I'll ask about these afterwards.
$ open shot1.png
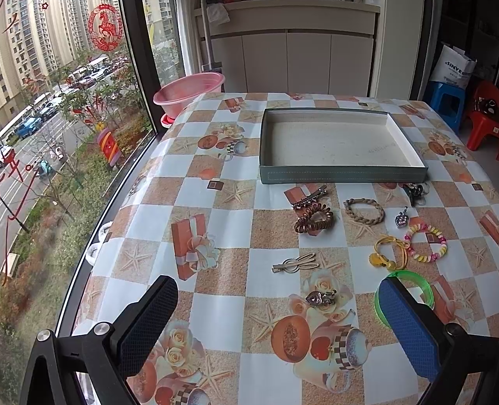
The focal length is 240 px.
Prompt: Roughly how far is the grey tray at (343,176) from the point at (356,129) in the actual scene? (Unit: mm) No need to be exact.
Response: 186 mm

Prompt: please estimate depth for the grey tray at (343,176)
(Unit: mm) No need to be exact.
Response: 359 mm

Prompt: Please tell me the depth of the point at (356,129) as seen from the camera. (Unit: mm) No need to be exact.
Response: 473 mm

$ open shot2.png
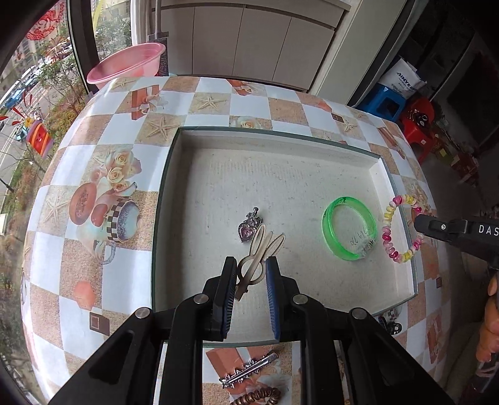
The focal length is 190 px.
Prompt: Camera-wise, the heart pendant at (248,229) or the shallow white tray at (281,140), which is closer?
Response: the heart pendant

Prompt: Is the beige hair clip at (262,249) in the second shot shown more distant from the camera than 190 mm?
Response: no

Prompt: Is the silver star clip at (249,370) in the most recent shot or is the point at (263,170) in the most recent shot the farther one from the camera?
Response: the point at (263,170) in the most recent shot

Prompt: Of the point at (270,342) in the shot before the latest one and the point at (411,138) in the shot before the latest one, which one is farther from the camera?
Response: the point at (411,138) in the shot before the latest one

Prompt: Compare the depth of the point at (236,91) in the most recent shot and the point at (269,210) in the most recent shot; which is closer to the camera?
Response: the point at (269,210) in the most recent shot

